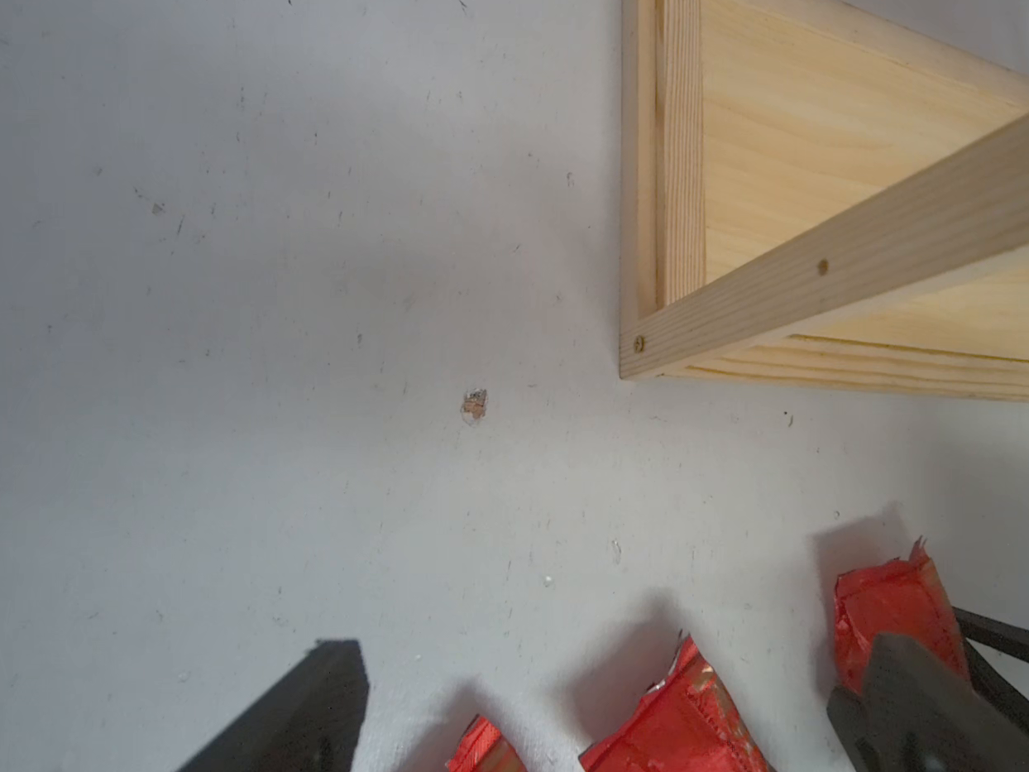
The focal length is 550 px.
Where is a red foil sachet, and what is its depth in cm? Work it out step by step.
Location: (892, 596)
Endpoints: (835, 627), (952, 609)
Apparent span = √((952 − 835)² + (627 − 609)²) = 118 px
Actual span ≈ 5.0 cm
Distance from the camera = focal length × actual span ÷ apparent span = 550 × 5.0 ÷ 118 = 23.3 cm
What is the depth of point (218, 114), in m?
0.189
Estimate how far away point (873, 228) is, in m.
0.114
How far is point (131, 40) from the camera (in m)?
0.183
